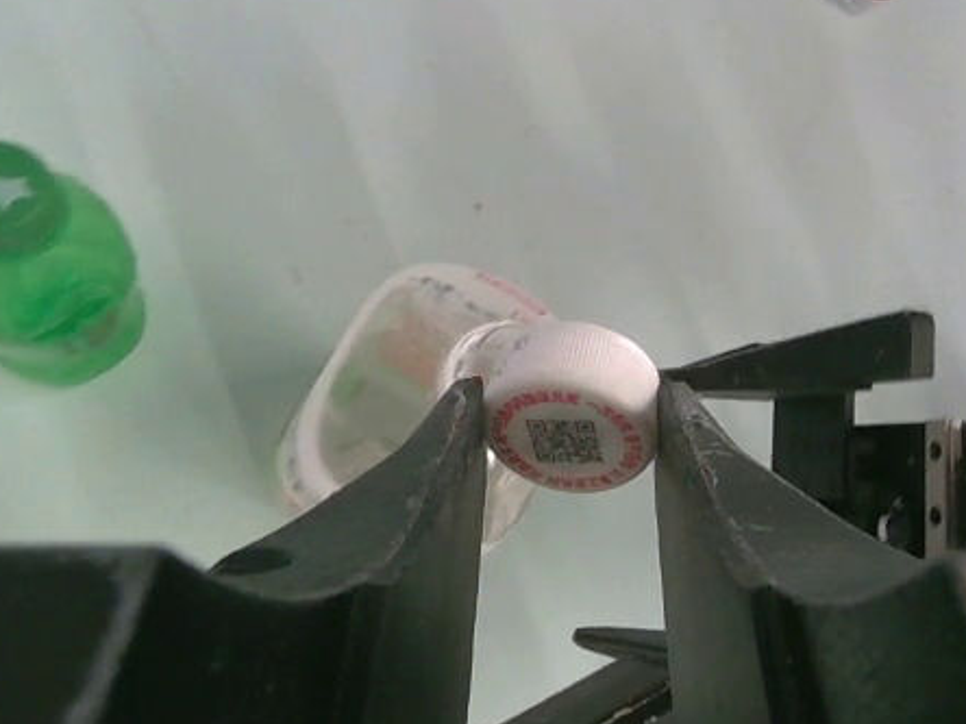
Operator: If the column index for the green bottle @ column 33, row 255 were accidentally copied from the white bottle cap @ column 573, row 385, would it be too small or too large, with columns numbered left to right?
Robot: too large
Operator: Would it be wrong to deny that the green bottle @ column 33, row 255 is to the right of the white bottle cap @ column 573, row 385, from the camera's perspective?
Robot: no
